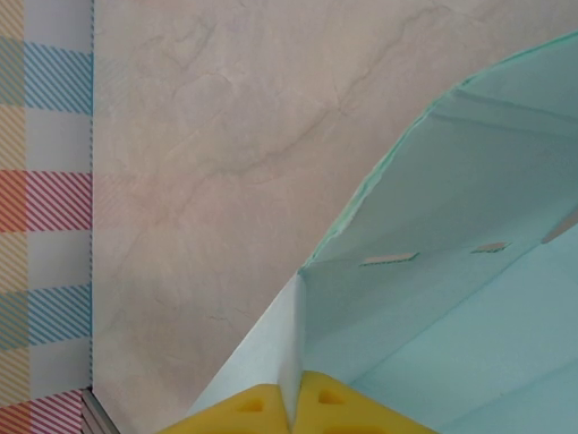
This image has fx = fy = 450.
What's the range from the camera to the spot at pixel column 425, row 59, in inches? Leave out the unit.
8.3
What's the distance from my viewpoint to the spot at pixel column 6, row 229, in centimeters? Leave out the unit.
61.1
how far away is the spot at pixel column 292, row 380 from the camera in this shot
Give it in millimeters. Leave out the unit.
83
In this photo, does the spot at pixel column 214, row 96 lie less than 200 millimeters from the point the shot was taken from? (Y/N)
N
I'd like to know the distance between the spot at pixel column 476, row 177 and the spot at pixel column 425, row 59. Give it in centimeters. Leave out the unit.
10.5
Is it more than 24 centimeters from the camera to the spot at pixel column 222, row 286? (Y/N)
Y
